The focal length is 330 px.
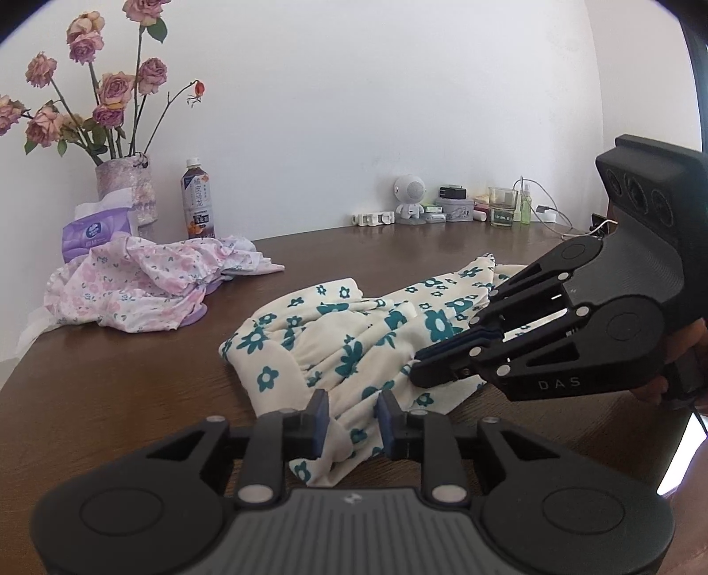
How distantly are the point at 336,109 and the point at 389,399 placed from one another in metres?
0.808

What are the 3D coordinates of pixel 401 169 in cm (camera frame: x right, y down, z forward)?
(13.2, -42.0, 84.6)

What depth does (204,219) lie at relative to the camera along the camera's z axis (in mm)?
632

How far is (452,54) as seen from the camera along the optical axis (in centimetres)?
74.6

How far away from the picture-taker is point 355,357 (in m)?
0.205

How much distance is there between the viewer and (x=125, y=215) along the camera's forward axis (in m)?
0.427

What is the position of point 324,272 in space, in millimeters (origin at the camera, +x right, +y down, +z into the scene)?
(-44, -70, 486)

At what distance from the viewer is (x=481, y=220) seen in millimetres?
907

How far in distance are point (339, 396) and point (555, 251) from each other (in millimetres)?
173

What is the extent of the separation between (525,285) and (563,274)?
1.09 inches

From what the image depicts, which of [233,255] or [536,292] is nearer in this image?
[536,292]

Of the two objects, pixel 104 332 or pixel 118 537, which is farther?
pixel 104 332

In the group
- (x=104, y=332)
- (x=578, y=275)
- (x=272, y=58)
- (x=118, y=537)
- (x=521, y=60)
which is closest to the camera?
(x=118, y=537)

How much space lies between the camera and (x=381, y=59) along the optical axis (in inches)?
27.09

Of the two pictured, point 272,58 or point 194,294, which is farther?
point 272,58

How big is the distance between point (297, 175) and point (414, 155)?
1.141 ft

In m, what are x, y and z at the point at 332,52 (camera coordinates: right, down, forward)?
(-0.054, -0.683, 0.635)

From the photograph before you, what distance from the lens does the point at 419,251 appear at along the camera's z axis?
0.588m

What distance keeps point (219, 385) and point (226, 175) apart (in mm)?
602

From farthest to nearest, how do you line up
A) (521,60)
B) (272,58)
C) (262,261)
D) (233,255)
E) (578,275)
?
1. (521,60)
2. (272,58)
3. (262,261)
4. (233,255)
5. (578,275)

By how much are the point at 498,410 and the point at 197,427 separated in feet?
0.637

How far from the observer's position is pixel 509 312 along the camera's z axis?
0.614 feet

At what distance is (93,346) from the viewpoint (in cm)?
30.5
